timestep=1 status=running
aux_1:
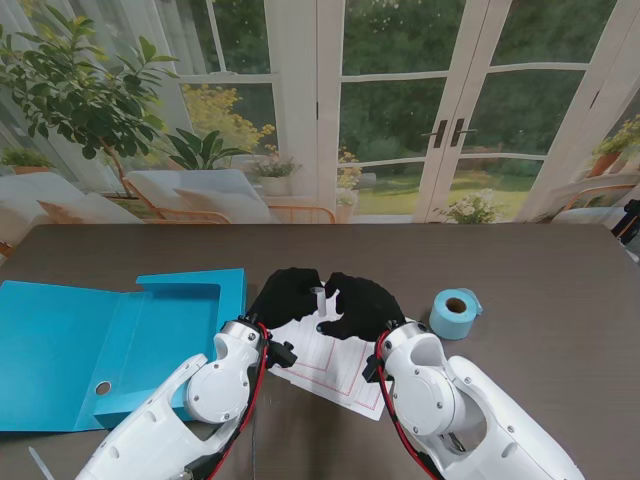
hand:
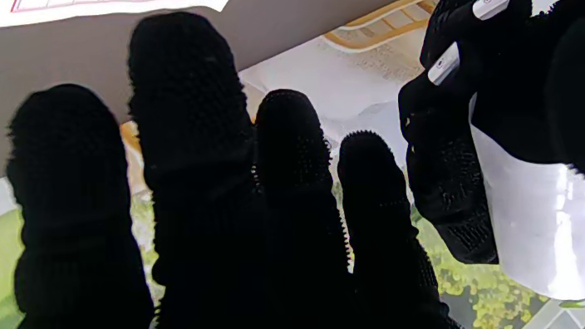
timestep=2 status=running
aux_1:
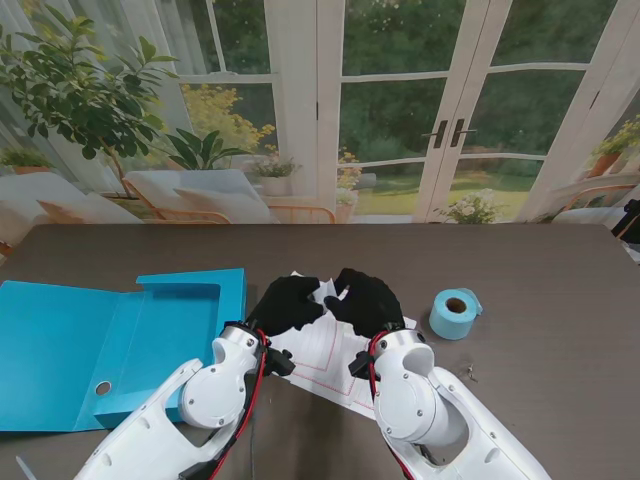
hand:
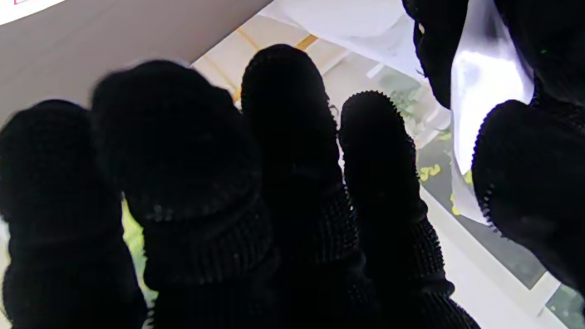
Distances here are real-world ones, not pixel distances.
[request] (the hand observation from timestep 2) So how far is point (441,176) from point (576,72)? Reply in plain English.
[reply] As the crow flies, point (441,176) to point (576,72) is 417mm.
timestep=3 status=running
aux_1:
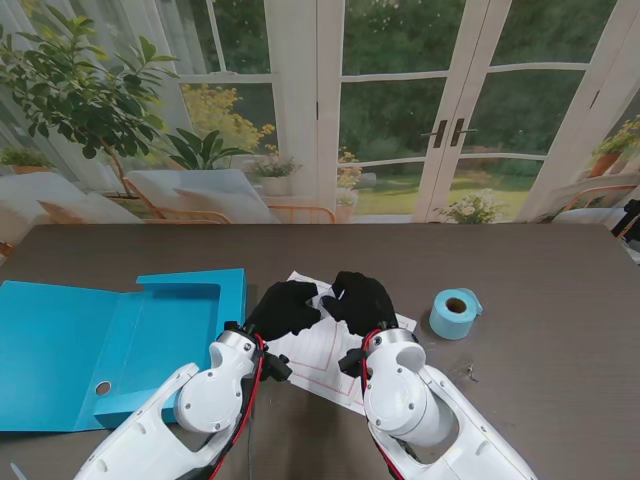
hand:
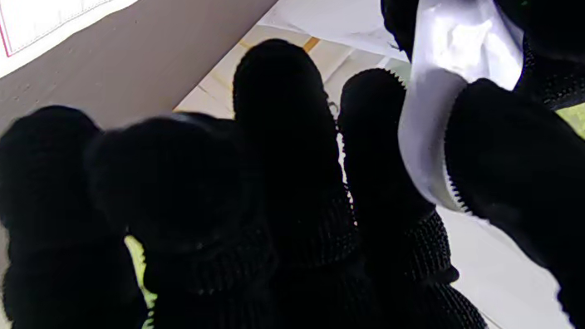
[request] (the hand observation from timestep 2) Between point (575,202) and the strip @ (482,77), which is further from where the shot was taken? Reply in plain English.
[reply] From the camera's viewpoint, the farther of the strip @ (482,77) and point (575,202) is the strip @ (482,77).
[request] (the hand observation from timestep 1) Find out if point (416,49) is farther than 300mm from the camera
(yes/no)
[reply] yes
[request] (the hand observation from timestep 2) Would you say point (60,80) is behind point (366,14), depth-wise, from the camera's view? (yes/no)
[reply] no
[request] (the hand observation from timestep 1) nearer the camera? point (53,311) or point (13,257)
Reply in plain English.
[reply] Of point (53,311) and point (13,257), the one in front from the camera's view is point (53,311).
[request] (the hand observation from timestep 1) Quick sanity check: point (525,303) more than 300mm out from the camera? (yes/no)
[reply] yes
